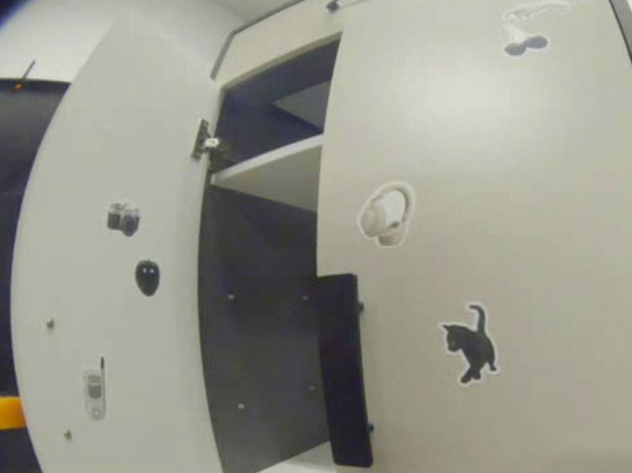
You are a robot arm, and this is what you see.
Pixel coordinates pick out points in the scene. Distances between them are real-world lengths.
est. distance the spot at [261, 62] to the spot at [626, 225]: 0.488 metres
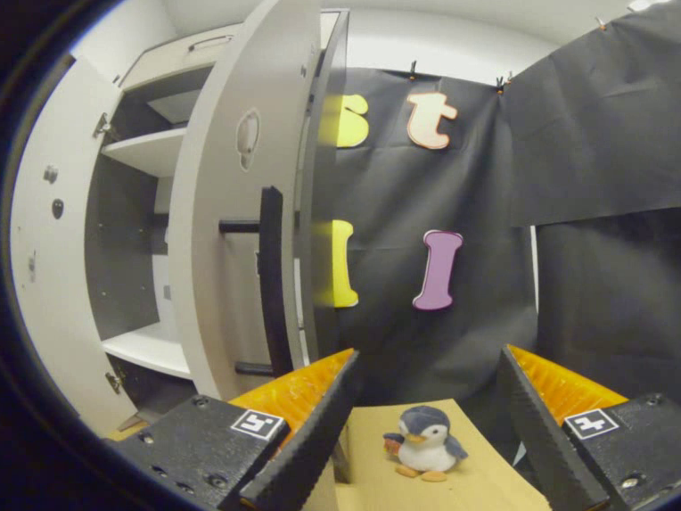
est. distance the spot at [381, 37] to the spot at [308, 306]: 1.328 metres
